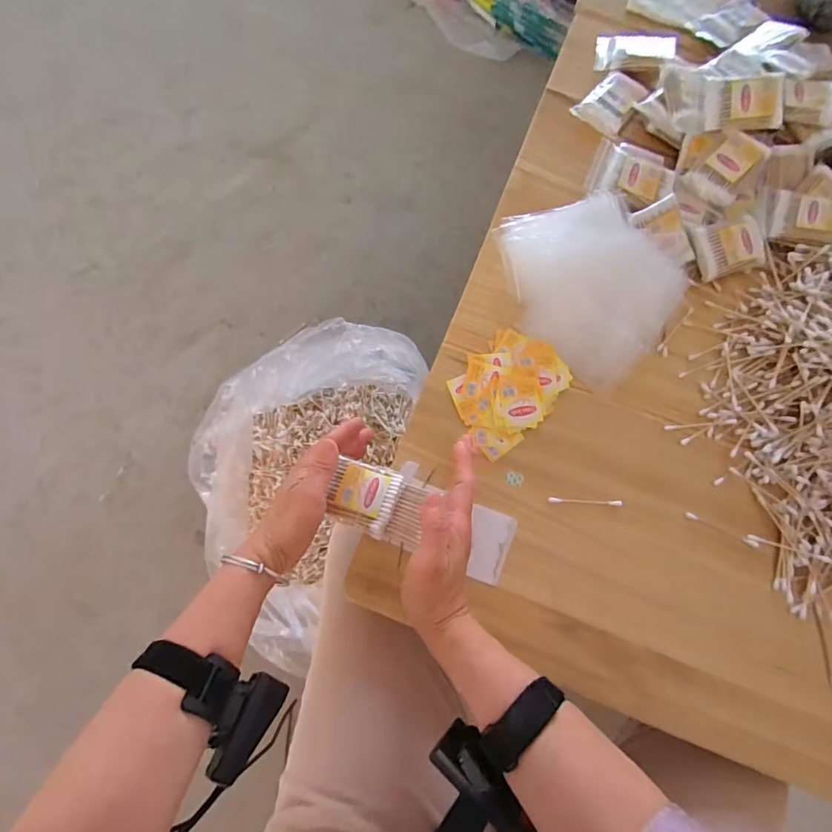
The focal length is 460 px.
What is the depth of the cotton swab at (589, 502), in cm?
43.0
